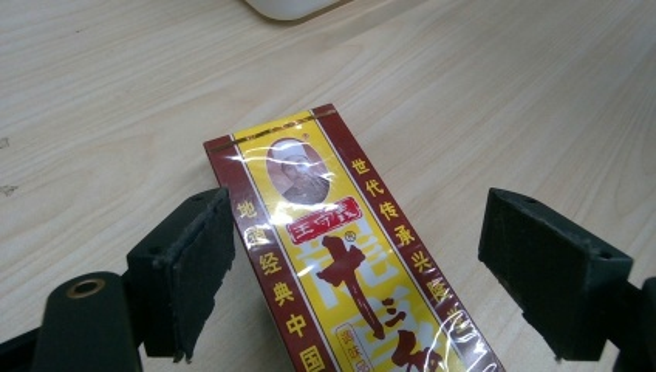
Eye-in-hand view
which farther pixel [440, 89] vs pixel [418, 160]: pixel [440, 89]
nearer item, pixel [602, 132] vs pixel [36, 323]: pixel [36, 323]
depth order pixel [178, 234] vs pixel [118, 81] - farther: pixel [118, 81]
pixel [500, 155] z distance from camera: 18.0cm
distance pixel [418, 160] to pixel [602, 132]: 12.0cm
